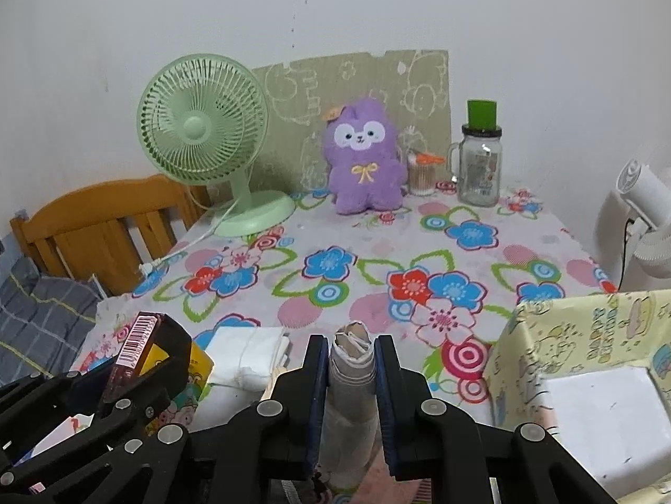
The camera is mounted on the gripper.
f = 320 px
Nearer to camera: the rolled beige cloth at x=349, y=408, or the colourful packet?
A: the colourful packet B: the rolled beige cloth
B: the rolled beige cloth

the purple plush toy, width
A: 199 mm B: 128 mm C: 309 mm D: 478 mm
B: 128 mm

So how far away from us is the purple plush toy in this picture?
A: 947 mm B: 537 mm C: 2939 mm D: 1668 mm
B: 537 mm

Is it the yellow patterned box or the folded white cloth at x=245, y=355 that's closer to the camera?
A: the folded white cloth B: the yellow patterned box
B: the yellow patterned box

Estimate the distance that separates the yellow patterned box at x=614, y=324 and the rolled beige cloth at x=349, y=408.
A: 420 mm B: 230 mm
B: 230 mm

